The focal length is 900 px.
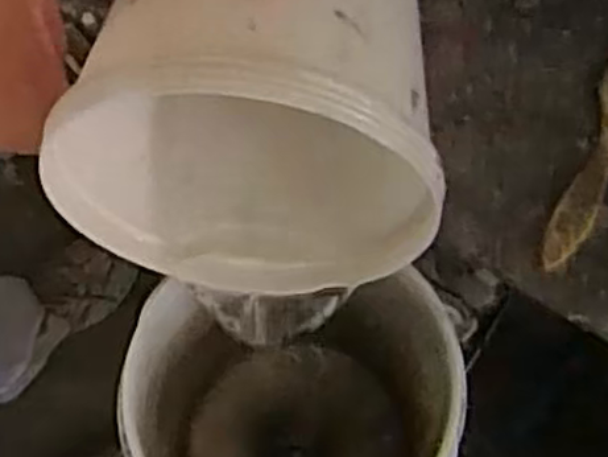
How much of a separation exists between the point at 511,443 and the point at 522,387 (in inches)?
2.88

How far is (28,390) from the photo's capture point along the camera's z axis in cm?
123.2

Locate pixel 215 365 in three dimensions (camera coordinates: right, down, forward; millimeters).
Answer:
(-34, 53, 362)

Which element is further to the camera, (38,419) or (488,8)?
(38,419)

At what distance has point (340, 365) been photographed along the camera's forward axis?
14.28 inches

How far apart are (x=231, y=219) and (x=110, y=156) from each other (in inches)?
1.49

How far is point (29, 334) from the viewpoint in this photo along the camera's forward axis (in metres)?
1.048

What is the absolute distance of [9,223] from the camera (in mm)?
1311

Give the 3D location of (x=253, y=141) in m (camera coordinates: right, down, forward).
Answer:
(-0.014, -0.025, 0.263)

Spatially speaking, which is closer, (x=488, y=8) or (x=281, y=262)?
(x=281, y=262)

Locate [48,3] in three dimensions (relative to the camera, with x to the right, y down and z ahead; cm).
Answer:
(-6.4, -5.7, 22.9)

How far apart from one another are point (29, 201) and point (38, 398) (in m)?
0.275

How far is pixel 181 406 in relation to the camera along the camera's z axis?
0.360 m

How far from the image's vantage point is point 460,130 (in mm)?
541

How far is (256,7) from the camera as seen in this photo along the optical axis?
196 millimetres

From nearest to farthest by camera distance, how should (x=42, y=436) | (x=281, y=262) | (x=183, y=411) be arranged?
(x=281, y=262), (x=183, y=411), (x=42, y=436)

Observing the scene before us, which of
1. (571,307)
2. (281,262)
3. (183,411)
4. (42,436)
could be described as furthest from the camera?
(42,436)

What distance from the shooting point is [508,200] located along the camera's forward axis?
0.521 m

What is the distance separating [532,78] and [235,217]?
33.6 cm

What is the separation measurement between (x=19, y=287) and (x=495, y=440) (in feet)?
2.071

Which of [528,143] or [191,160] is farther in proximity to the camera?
[528,143]

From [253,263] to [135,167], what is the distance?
42 millimetres

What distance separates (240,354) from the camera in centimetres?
36.3
